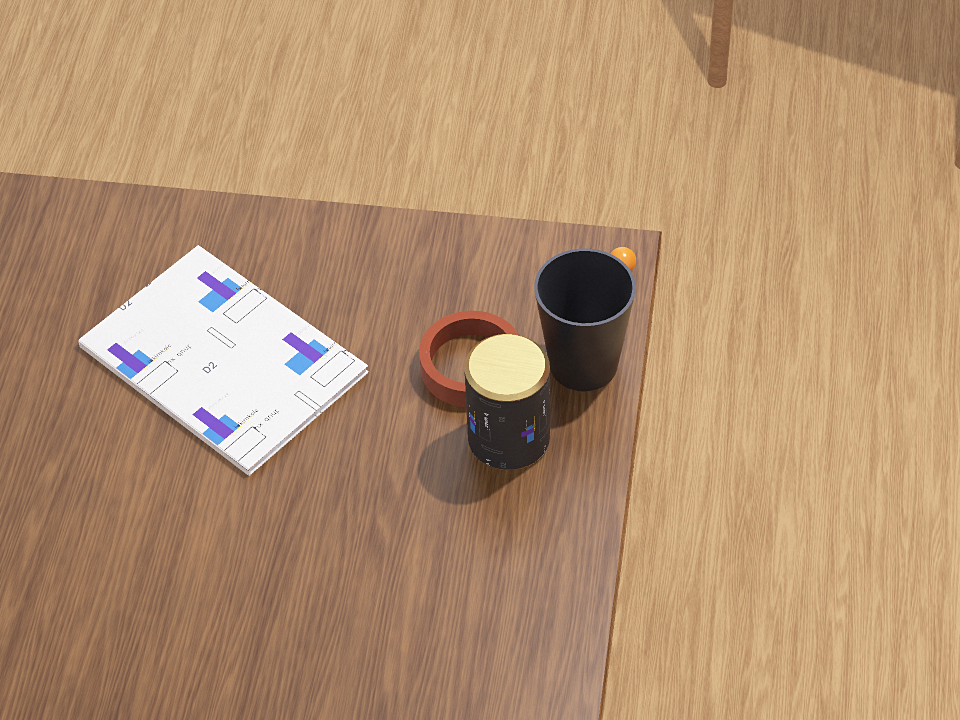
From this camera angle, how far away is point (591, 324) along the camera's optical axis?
194.6 centimetres

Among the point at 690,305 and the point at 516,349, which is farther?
the point at 690,305

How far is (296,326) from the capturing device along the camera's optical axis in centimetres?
208.4

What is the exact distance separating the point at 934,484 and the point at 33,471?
1.27m

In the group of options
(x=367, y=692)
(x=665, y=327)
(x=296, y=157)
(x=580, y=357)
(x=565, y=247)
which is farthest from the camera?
(x=296, y=157)

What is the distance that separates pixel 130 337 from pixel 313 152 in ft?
3.79

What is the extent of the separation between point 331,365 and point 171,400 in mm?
150

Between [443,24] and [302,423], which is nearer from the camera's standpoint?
[302,423]

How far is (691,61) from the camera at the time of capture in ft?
10.80

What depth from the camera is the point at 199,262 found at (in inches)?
84.11

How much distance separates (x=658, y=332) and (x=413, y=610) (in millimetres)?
1144

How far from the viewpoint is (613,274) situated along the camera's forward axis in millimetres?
2005

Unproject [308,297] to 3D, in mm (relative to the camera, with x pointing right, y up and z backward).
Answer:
(-163, 60, -2119)

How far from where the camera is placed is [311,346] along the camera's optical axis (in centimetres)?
206.9

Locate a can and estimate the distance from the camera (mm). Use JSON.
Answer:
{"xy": [508, 401], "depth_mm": 1904}

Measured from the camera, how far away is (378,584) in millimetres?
1917

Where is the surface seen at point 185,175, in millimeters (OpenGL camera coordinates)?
(-421, 264, -3177)

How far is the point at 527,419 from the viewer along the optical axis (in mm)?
1931
